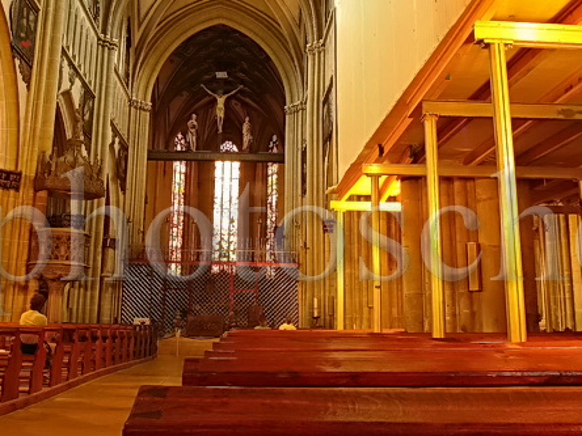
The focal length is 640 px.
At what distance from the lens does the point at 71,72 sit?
14.3 m

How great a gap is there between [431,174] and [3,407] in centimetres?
360

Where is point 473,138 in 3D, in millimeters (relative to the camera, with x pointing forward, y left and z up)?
(5973, -1674, 753)

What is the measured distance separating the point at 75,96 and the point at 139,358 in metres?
6.25

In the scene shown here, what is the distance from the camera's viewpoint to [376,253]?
7.78 meters

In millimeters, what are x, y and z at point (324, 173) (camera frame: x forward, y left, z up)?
(17332, -869, 1245)

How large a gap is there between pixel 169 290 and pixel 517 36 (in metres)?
20.3

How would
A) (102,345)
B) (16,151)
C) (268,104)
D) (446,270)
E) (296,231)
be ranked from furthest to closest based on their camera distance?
1. (268,104)
2. (296,231)
3. (16,151)
4. (102,345)
5. (446,270)

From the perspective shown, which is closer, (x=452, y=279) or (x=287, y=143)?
(x=452, y=279)

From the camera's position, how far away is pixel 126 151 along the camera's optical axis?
20.9 meters

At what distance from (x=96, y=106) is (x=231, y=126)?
46.1 feet

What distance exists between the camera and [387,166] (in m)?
5.93

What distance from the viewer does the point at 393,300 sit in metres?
7.70

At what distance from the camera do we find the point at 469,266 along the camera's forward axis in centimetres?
655

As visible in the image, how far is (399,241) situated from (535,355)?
557 centimetres

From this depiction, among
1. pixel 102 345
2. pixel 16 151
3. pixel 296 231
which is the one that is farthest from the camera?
pixel 296 231

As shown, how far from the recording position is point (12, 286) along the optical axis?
11074 mm

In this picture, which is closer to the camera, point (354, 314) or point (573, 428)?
point (573, 428)

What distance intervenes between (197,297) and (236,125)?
34.6ft

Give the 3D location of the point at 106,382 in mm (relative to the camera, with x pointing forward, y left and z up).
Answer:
(8014, 2306, -2034)

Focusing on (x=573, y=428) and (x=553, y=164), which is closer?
(x=573, y=428)

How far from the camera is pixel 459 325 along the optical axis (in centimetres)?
687

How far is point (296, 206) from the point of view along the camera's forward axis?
2095 cm
